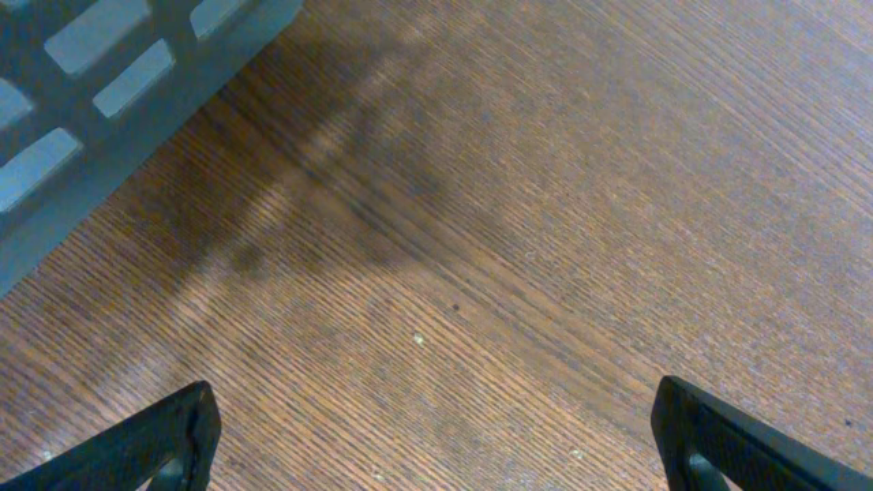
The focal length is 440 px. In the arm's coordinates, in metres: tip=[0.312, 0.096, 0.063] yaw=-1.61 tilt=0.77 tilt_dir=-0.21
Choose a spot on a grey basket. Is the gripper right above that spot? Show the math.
Grey basket: at (116, 63)
Where the gripper would land: (402, 395)
Error right in the picture ≈ -0.086 m
Error up in the picture ≈ 0.086 m
Picture right, in the arm's axes = (cos(yaw), sin(yaw)) = (cos(-1.61), sin(-1.61)) = (-0.039, -0.999)
Picture up, in the arm's axes = (-sin(yaw), cos(yaw)) = (0.999, -0.039)
Move = error right × picture right + error up × picture up = -0.086 × (-0.039, -0.999) + 0.086 × (0.999, -0.039) = (0.089, 0.083) m
New position = tip + move = (0.312, 0.096) + (0.089, 0.083) = (0.401, 0.179) m
Distance to move = √(0.089² + 0.083²) = 0.122 m
Lined up (within 0.02 m)? 0.122 ≥ 0.02, so no
